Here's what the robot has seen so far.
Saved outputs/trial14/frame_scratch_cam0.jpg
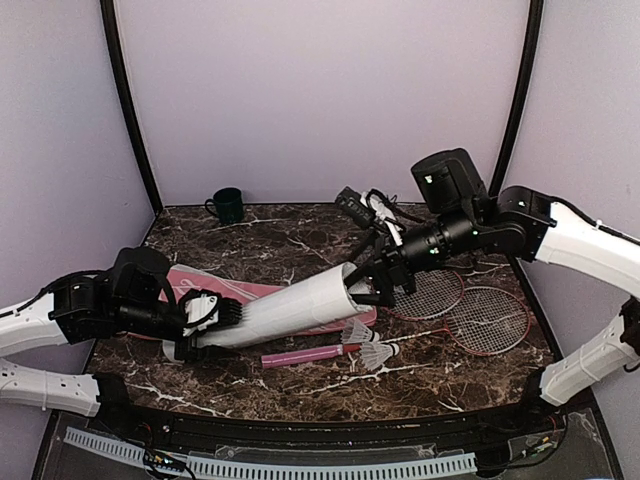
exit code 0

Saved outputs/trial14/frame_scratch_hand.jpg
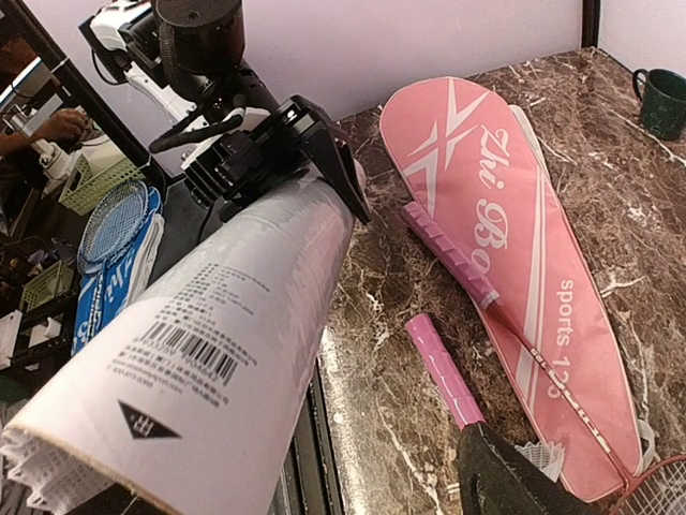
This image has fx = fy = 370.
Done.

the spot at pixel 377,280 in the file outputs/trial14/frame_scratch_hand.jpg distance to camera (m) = 0.456
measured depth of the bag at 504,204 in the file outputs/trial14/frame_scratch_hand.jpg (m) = 0.441
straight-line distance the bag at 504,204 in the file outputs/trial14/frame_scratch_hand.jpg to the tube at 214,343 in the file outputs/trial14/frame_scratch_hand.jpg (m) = 0.449
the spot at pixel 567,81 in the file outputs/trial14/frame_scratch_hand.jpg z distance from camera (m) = 0.530
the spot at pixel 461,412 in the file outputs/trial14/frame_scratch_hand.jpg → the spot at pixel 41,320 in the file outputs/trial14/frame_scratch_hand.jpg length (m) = 0.886
